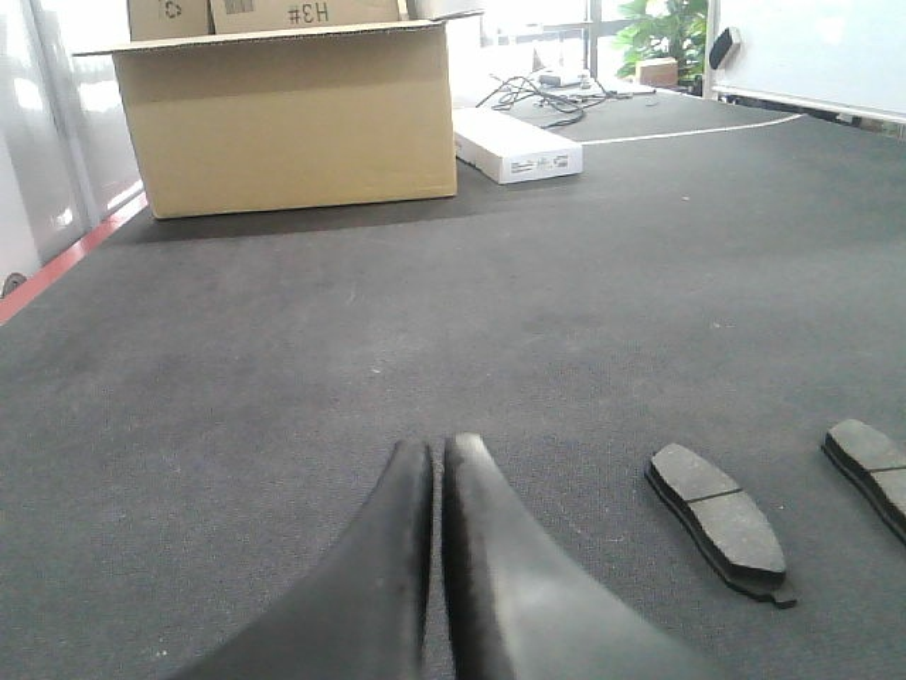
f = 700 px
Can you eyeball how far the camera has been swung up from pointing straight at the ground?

65°

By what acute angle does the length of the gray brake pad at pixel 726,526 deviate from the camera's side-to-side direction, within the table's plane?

78°

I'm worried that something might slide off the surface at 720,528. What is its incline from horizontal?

2°

